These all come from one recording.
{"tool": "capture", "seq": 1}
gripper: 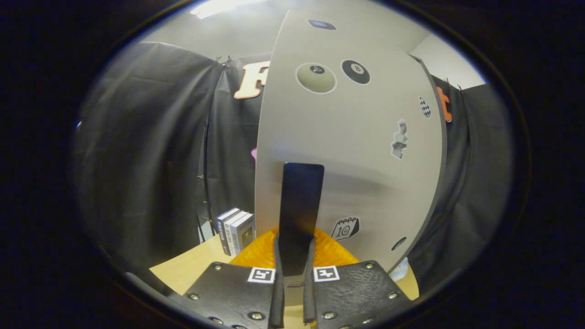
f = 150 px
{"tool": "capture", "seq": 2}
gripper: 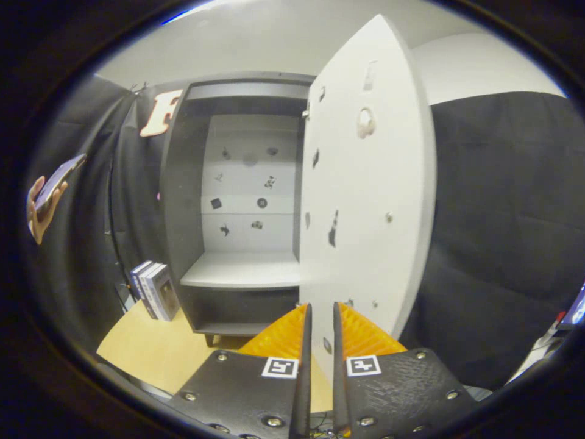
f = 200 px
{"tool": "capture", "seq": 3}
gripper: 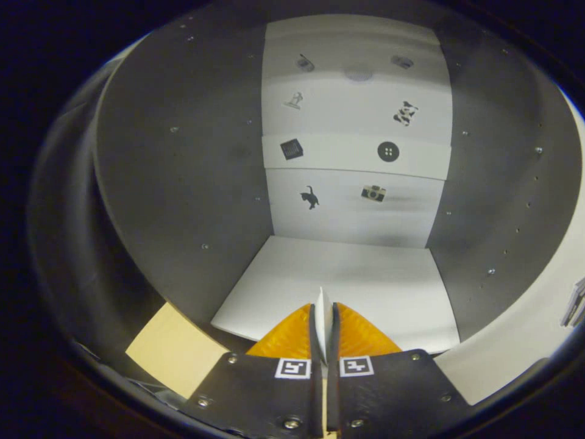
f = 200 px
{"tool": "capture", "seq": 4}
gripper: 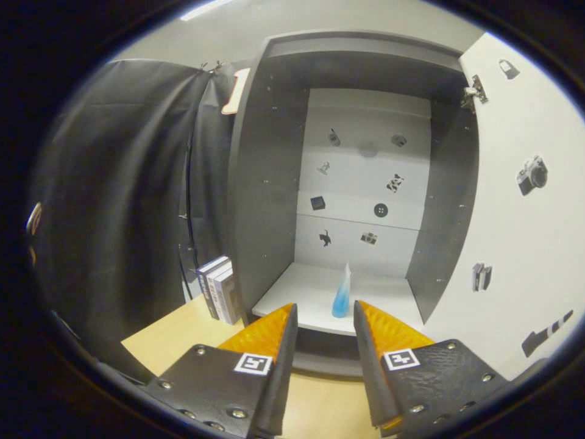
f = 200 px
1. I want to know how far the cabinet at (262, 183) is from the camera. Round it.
38cm
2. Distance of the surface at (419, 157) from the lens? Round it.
46cm
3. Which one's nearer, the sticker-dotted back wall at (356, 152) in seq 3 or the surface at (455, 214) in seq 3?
the surface at (455, 214) in seq 3
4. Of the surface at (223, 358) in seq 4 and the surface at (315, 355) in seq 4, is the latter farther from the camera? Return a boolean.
true
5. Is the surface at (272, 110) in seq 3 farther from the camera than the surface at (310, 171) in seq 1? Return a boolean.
true
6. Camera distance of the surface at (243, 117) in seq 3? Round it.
31cm
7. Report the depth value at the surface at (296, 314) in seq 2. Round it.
12cm
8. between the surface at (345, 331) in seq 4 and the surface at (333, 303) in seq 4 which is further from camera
the surface at (333, 303) in seq 4
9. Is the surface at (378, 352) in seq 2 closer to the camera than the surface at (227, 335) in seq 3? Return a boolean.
true
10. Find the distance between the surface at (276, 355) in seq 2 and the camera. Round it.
7cm
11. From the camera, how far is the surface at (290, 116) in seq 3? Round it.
35cm
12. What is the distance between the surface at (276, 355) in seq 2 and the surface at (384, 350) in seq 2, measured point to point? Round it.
5cm
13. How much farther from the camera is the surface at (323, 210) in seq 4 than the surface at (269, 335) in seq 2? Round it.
50cm
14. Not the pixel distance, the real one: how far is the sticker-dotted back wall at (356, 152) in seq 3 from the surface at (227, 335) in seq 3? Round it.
45cm
